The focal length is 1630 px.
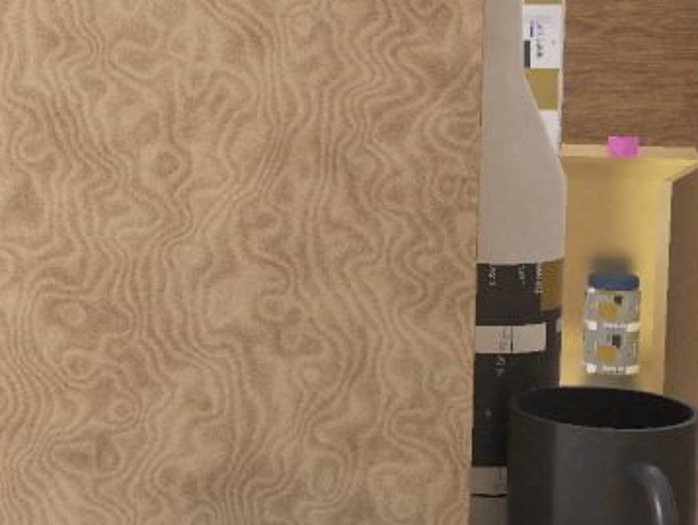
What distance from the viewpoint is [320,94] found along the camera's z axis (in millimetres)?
643

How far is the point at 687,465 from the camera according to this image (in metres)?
0.71

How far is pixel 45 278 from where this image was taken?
0.63m

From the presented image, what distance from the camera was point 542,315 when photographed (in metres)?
0.77

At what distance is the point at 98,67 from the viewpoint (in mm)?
620
